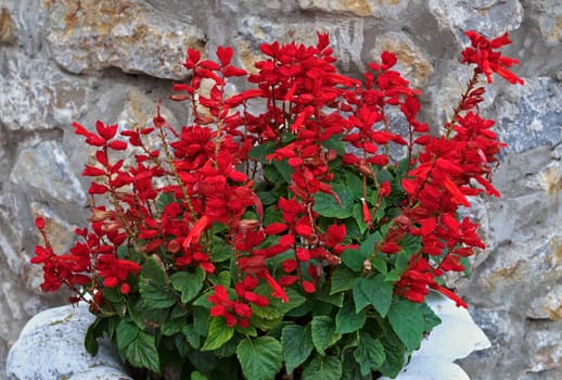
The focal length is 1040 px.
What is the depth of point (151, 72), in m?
1.69
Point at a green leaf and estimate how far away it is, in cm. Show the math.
Location: (407, 323)
Edge pixels: (400, 300), (414, 349)
Apparent size = sqrt((414 - 400)^2 + (349 - 300)^2) = 51 px
True size: about 5.9 cm
Depth = focal length * true size / apparent size = 1040 * 5.9 / 51 = 120.3 cm
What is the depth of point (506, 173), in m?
1.73
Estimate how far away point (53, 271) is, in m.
1.29
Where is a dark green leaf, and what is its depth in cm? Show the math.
Location: (155, 286)
Edge pixels: (147, 261), (162, 307)
Apparent size = sqrt((162 - 147)^2 + (307 - 261)^2) = 48 px
True size: about 5.8 cm
Depth = focal length * true size / apparent size = 1040 * 5.8 / 48 = 125.7 cm
